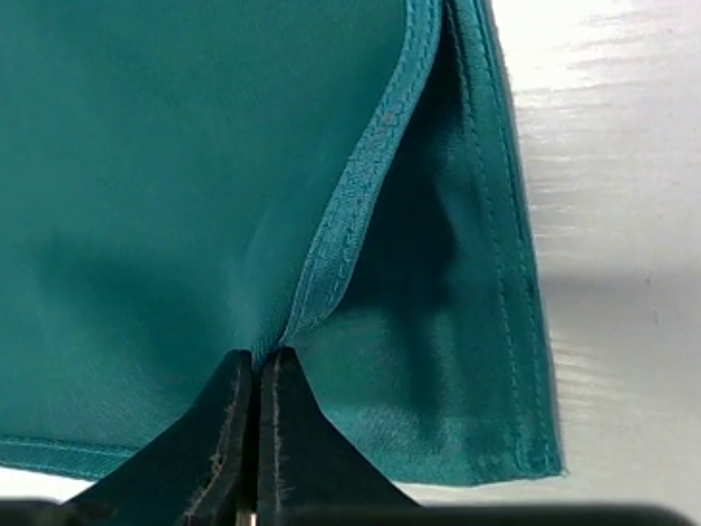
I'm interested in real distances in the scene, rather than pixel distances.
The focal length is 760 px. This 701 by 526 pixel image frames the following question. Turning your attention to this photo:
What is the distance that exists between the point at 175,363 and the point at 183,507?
15.1 centimetres

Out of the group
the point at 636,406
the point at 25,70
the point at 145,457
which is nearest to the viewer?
the point at 145,457

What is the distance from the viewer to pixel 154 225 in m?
0.209

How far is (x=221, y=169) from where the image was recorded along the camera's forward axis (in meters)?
0.194

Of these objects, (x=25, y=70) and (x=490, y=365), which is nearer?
(x=490, y=365)

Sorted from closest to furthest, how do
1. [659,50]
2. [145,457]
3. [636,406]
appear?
[145,457] → [659,50] → [636,406]

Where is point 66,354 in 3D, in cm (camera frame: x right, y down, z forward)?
(-9.3, 3.0, 24.3)

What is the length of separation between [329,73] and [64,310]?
12.3 cm

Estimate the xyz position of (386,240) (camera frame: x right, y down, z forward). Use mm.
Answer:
(8, -5, 175)

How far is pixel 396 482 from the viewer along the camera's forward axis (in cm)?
19.3

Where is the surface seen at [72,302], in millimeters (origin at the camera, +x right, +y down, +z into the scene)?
(-88, 13, 235)

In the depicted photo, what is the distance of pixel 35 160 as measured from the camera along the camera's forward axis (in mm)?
226

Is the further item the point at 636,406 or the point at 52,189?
the point at 52,189

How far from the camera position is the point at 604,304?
6.29 inches

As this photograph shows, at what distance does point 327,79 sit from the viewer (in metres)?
0.175

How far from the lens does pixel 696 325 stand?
15.3 cm

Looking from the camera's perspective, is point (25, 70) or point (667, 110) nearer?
point (667, 110)

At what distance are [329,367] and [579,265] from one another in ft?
0.219

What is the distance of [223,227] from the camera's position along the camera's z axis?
19.9 cm

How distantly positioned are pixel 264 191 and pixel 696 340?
0.335 feet

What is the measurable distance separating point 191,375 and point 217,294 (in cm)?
2.9

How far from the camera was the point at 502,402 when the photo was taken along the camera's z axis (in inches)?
6.86
